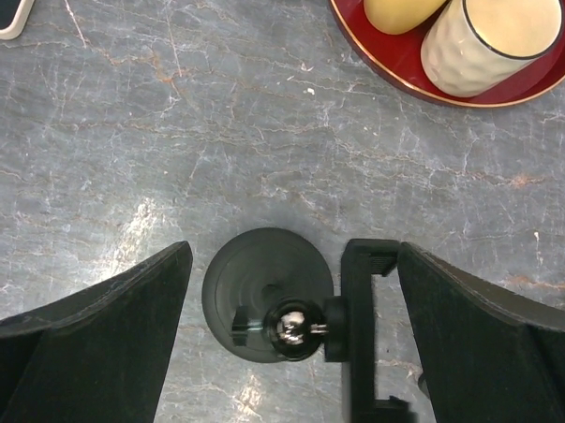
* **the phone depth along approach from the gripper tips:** 255 mm
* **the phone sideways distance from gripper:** left 243 mm
